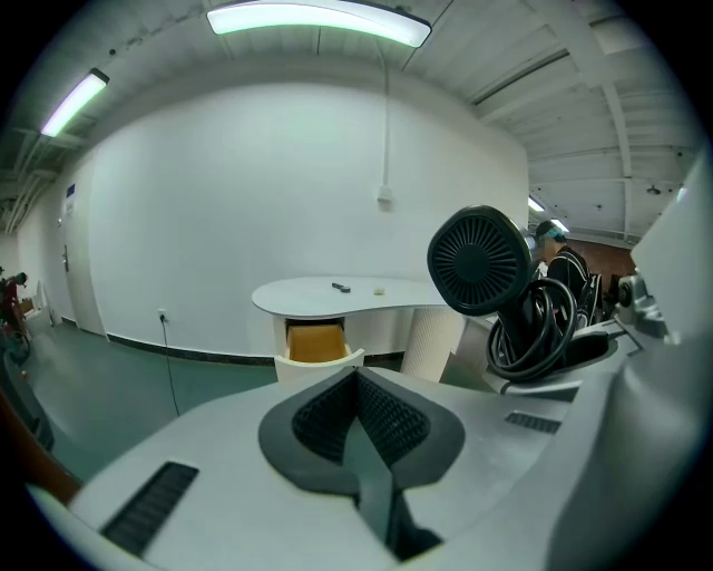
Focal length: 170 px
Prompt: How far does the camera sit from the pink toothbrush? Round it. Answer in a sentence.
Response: The camera can't see the pink toothbrush from here.

